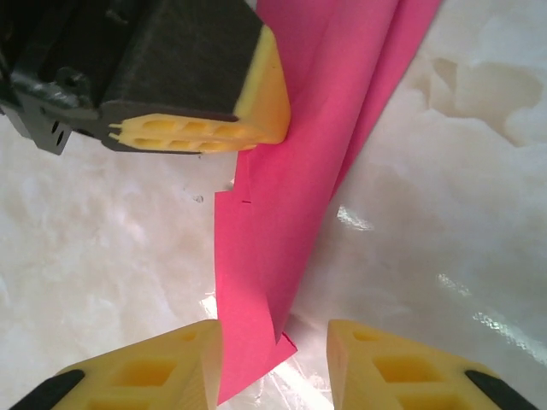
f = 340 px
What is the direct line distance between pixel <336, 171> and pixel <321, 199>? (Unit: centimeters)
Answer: 1.3 centimeters
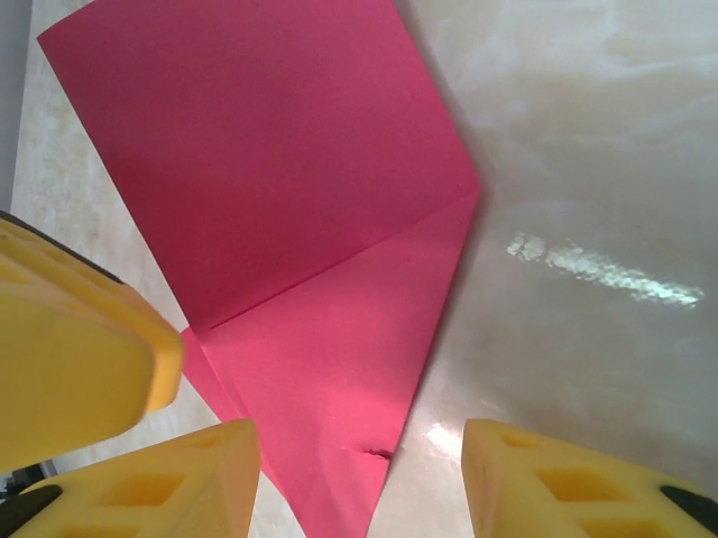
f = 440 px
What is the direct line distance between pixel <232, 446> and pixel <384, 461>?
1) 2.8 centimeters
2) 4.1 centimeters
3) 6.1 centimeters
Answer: 3)
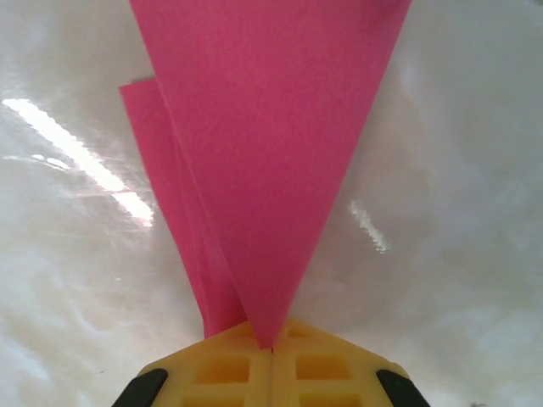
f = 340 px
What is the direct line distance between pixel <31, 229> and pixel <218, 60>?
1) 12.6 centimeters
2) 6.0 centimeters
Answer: 2)
